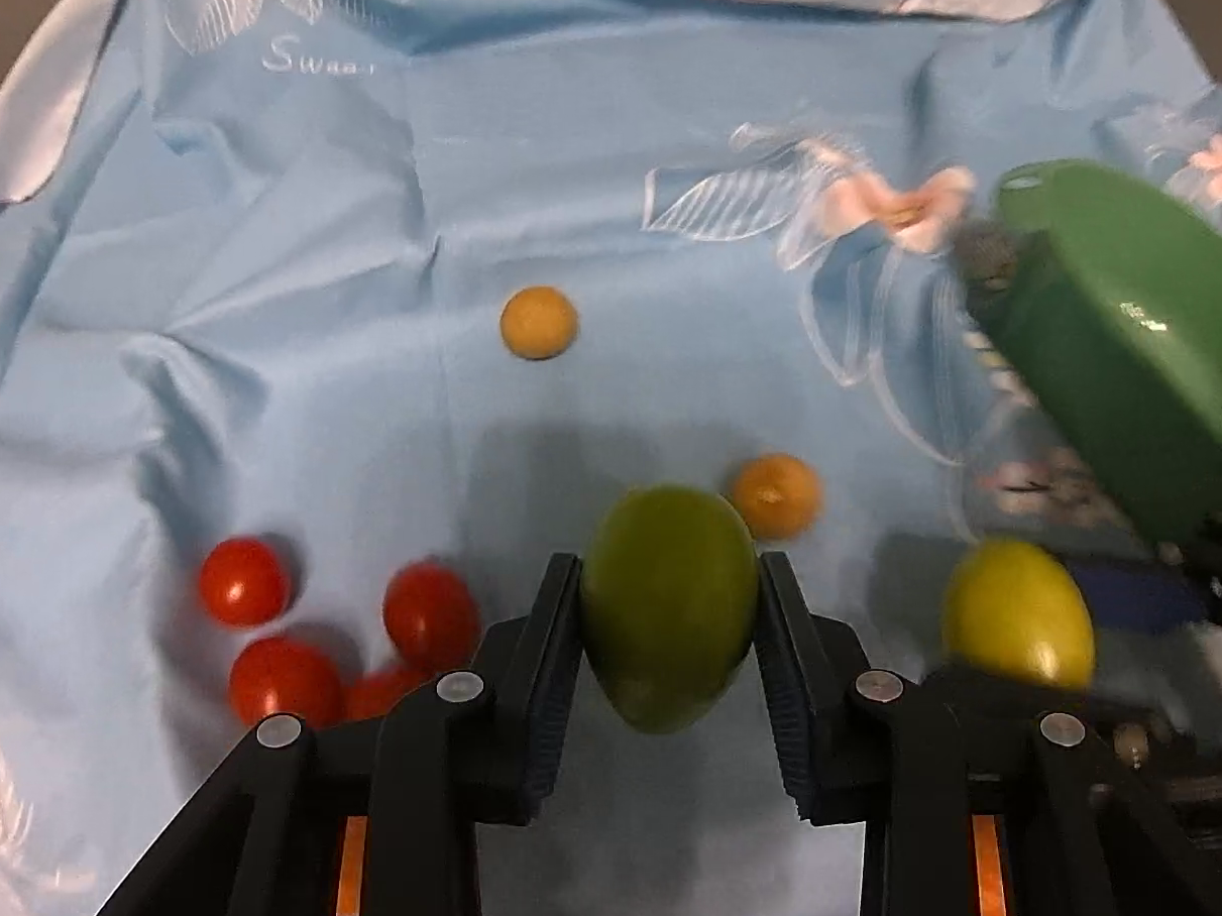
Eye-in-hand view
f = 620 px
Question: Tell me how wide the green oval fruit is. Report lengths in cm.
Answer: Probably around 3.0 cm.

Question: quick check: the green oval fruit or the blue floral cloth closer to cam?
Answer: The green oval fruit is closer.

